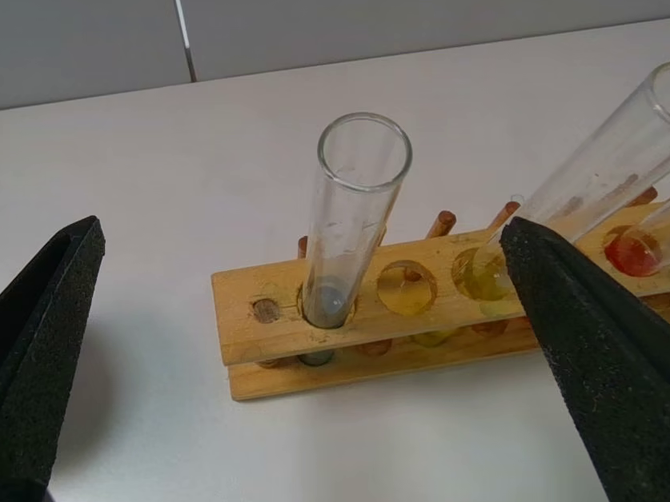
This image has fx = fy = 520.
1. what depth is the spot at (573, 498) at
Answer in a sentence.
Measured from the camera, the spot at (573, 498) is 0.259 m away.
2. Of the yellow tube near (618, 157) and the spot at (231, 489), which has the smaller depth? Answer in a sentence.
When the yellow tube near (618, 157) and the spot at (231, 489) are compared by distance to the camera, the closer is the yellow tube near (618, 157).
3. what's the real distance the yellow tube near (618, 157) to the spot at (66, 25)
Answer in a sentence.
The straight-line distance between the yellow tube near (618, 157) and the spot at (66, 25) is 0.296 m.
